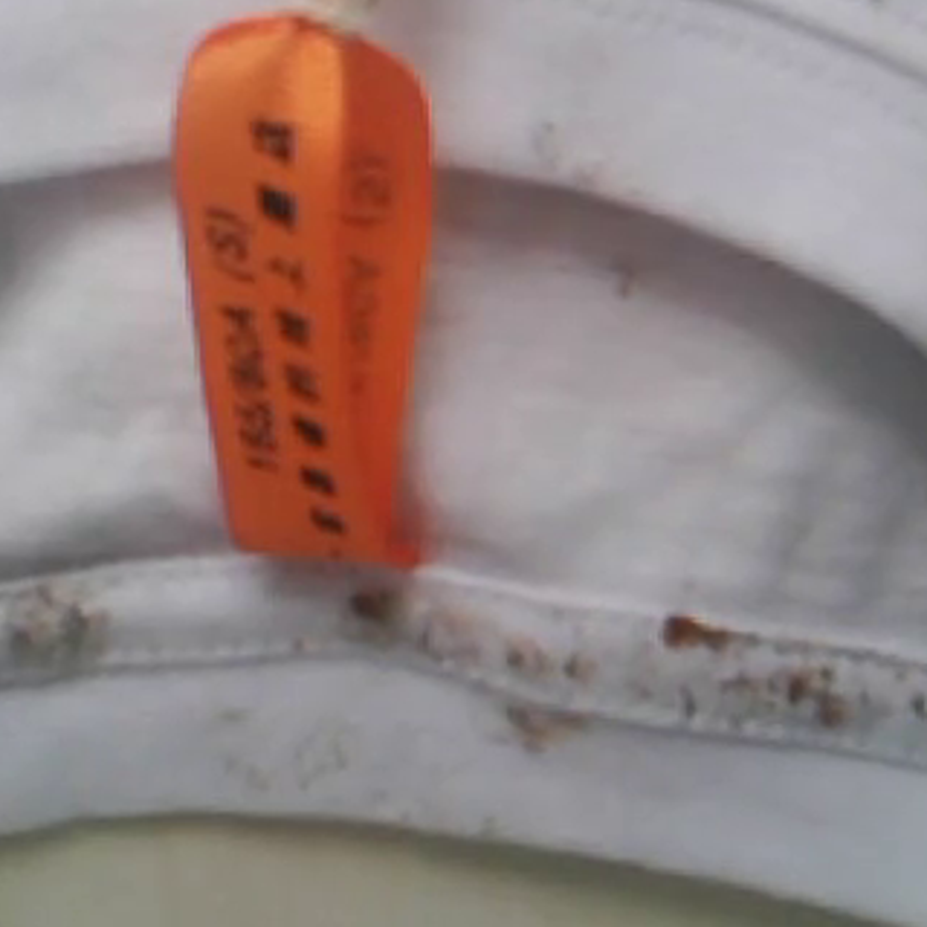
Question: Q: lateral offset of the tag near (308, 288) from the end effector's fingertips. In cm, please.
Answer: 1.0 cm to the left

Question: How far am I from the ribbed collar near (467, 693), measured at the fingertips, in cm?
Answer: 0.6 cm

